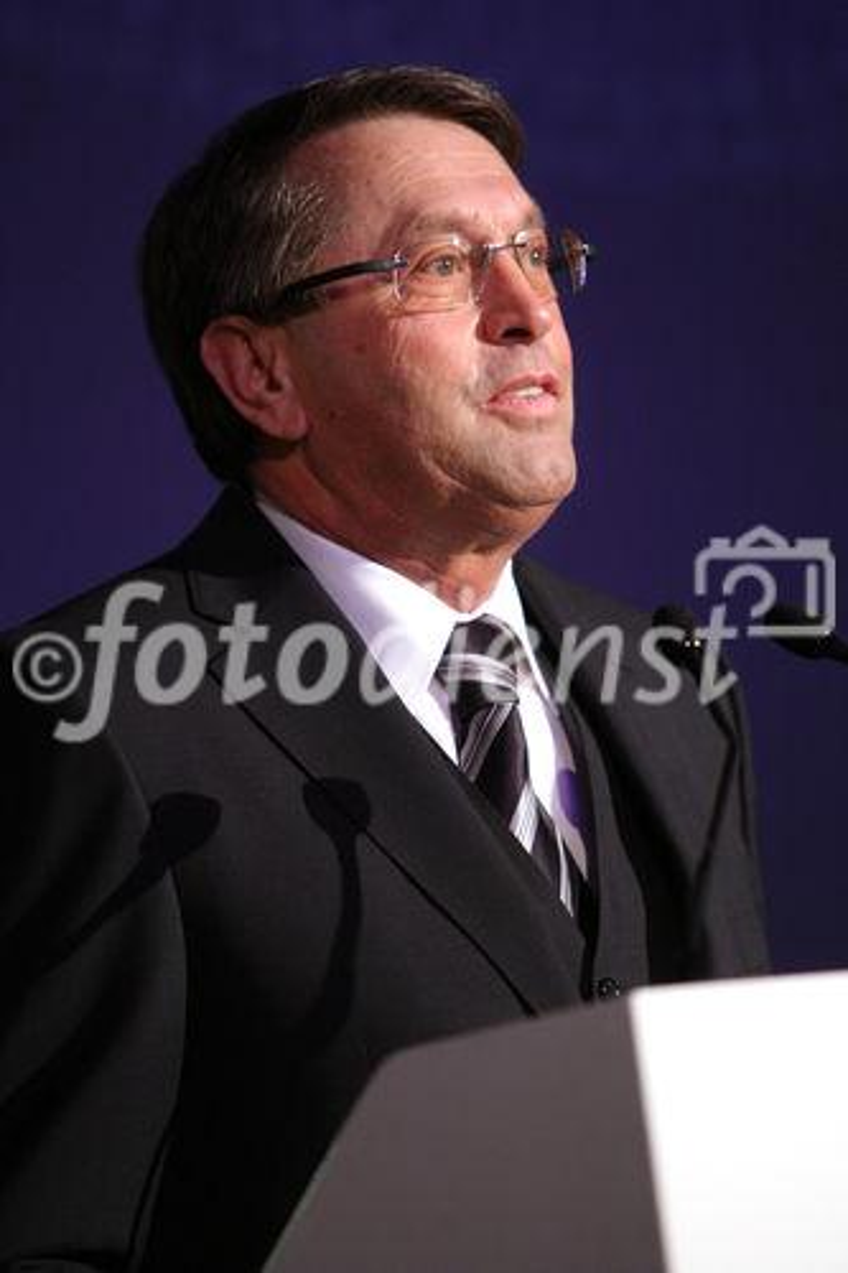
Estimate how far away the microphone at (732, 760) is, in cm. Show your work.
Opposite edges: (671, 605), (706, 972)
True size across the view: about 16.2 cm
Size in pixels = sqrt((706 - 671)^2 + (972 - 605)^2) = 369 px
Focal length: about 8680 px
Depth = focal length * true size / size in pixels = 8680 * 16.2 / 369 = 381.1 cm
